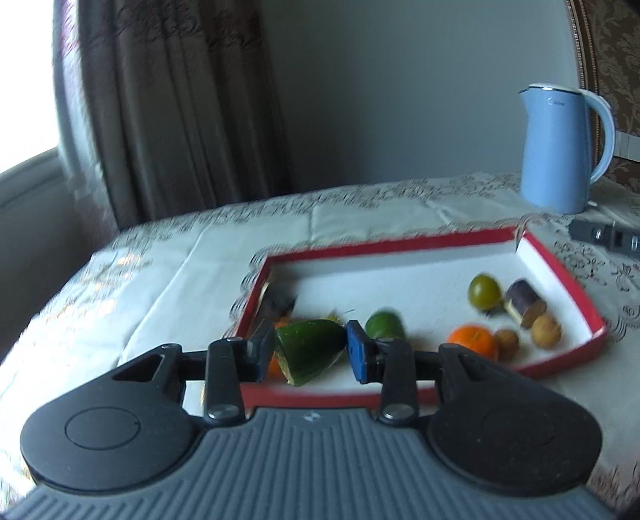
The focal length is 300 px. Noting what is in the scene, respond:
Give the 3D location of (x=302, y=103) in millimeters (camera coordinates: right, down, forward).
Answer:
(-37, -637, 1157)

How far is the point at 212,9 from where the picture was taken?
0.823 m

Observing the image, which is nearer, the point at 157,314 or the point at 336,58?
the point at 157,314

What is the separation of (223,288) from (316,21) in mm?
1165

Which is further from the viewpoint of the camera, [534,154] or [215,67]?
[215,67]

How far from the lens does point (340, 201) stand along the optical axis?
1.803 ft

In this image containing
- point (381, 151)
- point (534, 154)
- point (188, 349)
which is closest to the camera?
point (188, 349)

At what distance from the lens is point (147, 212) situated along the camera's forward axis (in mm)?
718

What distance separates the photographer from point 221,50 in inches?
36.34

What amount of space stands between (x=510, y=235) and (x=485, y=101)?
89.3cm

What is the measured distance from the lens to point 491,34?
723mm

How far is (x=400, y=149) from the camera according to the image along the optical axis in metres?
1.109

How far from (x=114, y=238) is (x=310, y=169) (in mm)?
886

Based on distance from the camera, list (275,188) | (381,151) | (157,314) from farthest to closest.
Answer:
(275,188) → (381,151) → (157,314)

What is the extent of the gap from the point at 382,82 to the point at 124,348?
3.816ft

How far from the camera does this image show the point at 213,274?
0.393m

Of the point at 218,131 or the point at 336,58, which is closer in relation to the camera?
the point at 218,131

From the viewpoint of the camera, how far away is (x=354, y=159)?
1.200 metres

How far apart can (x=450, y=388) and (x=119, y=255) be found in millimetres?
607

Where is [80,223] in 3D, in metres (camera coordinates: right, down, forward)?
(-0.649, -0.085, 0.653)

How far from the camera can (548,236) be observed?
1.106ft

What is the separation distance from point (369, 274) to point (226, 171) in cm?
78.6

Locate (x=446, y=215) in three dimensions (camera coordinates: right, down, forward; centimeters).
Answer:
(21.5, -6.1, 43.9)
